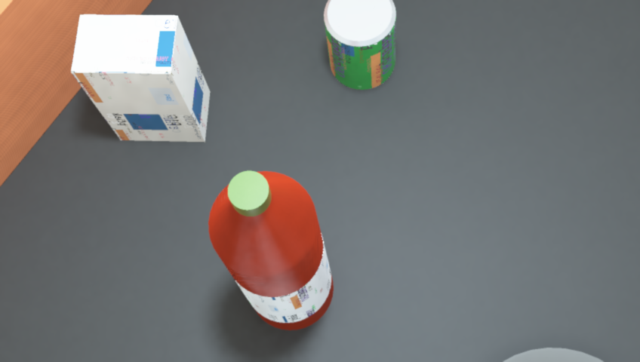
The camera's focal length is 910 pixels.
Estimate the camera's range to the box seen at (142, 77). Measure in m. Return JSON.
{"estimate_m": 0.864}

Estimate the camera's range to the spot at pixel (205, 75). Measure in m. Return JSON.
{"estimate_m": 1.041}

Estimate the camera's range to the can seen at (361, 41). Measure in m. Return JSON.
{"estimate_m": 0.918}

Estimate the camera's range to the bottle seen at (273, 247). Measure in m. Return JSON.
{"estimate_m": 0.697}

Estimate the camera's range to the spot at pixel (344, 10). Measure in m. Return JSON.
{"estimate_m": 0.931}

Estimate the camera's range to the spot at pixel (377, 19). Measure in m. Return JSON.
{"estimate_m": 0.924}

